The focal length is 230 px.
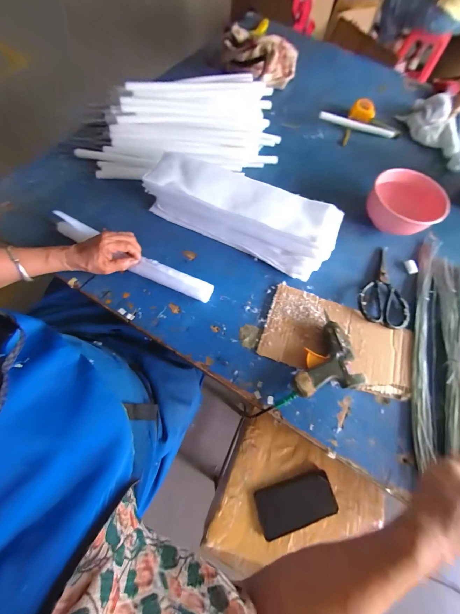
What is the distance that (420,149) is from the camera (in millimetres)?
652

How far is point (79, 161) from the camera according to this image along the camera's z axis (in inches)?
21.32

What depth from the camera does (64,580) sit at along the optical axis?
0.13m

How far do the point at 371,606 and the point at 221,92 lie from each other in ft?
2.86

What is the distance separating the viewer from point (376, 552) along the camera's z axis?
22.4cm

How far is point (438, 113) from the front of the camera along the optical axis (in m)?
0.65

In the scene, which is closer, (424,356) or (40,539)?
(40,539)

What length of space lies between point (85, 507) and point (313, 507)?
1.681ft

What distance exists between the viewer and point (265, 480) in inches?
19.97

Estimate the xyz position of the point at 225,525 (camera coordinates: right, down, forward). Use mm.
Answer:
(-8, 446, 468)

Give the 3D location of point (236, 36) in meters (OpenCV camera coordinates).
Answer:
(0.020, -0.841, 0.712)

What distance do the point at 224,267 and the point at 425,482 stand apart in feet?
1.36

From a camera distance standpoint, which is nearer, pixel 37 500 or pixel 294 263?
pixel 37 500

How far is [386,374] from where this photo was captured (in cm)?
39.8

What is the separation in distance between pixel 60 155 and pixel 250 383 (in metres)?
0.66

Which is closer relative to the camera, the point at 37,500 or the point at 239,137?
the point at 37,500

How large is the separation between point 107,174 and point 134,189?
7.6 centimetres

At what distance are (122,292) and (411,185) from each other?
64.7 cm

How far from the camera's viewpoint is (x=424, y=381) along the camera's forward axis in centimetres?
39.6

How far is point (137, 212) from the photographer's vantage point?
0.50 metres

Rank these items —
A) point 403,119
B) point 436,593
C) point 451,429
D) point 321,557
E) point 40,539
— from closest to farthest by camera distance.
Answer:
point 40,539, point 321,557, point 451,429, point 403,119, point 436,593

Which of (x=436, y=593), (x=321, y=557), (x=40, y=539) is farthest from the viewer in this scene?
(x=436, y=593)

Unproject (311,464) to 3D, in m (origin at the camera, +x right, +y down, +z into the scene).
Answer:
(0.188, 0.362, 0.529)
